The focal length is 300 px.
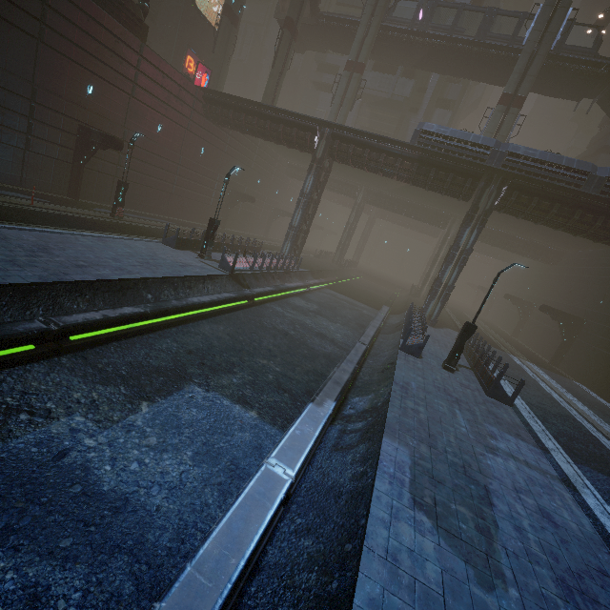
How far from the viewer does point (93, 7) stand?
18703 mm

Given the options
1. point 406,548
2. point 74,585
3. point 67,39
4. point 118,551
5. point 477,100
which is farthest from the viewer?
point 477,100

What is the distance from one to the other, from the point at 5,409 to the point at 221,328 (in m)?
7.33

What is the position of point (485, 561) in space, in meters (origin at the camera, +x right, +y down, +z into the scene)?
(2.97, 4.22, 5.01)

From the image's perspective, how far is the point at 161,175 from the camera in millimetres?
27938

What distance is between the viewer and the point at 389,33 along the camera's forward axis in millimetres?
34094

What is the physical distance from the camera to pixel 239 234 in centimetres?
3859

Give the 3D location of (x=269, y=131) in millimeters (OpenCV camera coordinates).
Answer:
(-3179, -15470, 27125)

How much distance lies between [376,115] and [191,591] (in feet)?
180

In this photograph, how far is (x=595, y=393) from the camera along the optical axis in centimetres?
2302

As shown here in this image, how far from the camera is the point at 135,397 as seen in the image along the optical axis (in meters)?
7.23

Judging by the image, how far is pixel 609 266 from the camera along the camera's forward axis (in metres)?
28.0

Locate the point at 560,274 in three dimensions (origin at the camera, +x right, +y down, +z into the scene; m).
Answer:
(30.57, -3.70, 36.44)

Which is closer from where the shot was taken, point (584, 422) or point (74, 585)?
point (74, 585)

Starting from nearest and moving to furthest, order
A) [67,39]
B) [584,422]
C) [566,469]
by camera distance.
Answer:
[566,469] < [584,422] < [67,39]

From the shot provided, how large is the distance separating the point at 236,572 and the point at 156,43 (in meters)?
49.1

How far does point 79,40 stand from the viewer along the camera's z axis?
738 inches

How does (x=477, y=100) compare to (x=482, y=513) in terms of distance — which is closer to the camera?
(x=482, y=513)

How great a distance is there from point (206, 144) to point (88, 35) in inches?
502

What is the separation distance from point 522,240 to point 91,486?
46471mm

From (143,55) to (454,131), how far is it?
23.4m

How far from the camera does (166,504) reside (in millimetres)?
5156
